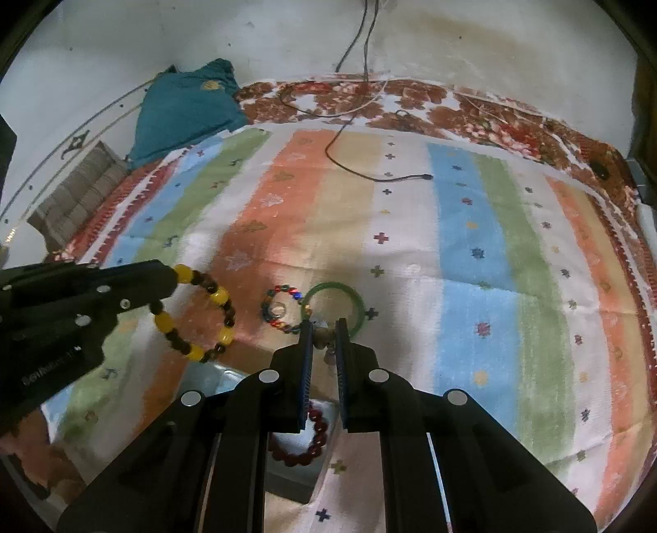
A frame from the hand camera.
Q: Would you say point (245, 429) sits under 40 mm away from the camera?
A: no
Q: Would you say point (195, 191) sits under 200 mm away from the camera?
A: no
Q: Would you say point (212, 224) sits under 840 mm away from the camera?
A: yes
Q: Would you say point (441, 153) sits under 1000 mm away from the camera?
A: yes
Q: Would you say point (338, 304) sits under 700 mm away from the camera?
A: yes
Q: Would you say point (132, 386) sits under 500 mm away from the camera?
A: yes
